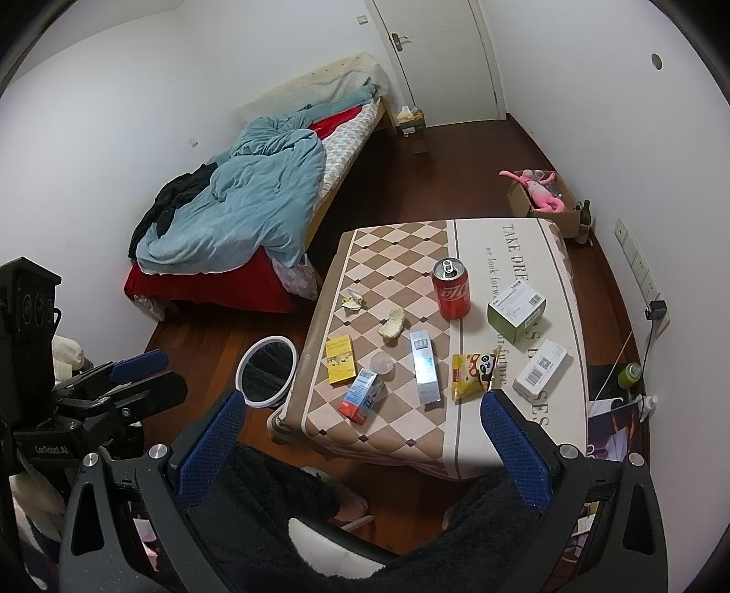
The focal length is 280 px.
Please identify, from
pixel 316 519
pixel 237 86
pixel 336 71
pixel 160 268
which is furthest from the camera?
pixel 237 86

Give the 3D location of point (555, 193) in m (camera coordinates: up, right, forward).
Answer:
(0.562, 0.923, 1.039)

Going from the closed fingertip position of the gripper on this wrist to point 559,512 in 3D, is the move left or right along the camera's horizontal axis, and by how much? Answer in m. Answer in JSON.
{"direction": "right", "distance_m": 0.050}

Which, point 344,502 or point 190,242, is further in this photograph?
point 190,242

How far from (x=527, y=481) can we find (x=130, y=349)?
7.471 ft

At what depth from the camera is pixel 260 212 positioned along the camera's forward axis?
2.932ft

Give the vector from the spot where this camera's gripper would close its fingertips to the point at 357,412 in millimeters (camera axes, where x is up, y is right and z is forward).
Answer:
(-132, -10, 315)

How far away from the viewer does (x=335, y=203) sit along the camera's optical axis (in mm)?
1862

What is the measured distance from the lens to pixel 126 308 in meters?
1.491

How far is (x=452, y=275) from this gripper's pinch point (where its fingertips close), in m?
0.366

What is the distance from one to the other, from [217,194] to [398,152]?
1.527 m

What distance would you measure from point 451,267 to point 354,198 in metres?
1.542

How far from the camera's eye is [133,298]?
154.0 centimetres

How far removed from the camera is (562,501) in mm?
48

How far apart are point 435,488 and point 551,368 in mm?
559

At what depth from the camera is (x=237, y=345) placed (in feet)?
4.496

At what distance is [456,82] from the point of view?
1826 millimetres

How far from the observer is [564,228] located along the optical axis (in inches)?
36.92

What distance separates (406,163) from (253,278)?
1516mm

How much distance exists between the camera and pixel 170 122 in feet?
5.294

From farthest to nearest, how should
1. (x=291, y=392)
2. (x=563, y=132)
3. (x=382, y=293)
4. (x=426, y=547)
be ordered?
(x=563, y=132), (x=382, y=293), (x=291, y=392), (x=426, y=547)

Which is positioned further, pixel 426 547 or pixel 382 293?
pixel 382 293

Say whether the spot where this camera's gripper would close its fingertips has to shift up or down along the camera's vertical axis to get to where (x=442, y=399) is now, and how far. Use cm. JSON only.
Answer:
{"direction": "down", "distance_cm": 11.5}

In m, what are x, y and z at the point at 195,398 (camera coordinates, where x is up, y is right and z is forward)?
(-0.470, -0.892, 1.251)

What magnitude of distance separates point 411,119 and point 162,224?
6.305 feet

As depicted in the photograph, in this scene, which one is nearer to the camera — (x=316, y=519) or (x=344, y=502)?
(x=316, y=519)

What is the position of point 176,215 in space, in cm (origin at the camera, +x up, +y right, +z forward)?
(65.9, -129.7, 156.2)
